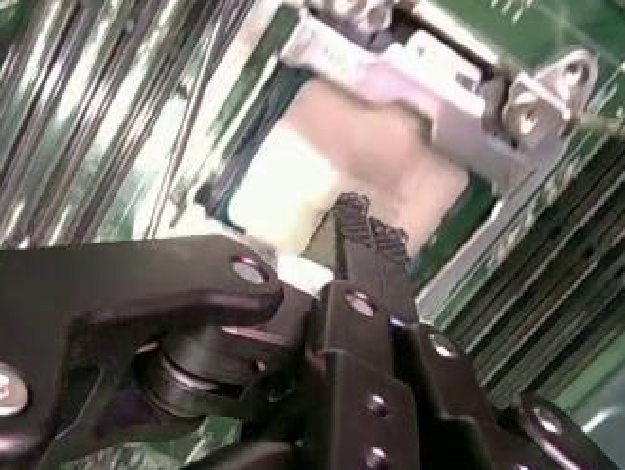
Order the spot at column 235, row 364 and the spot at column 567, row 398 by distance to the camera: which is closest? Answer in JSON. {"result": "spot at column 235, row 364"}
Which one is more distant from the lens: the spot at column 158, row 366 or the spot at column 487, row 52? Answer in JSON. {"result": "spot at column 487, row 52"}
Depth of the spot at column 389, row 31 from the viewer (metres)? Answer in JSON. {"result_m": 0.160}
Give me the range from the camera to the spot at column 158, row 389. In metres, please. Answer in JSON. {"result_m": 0.106}
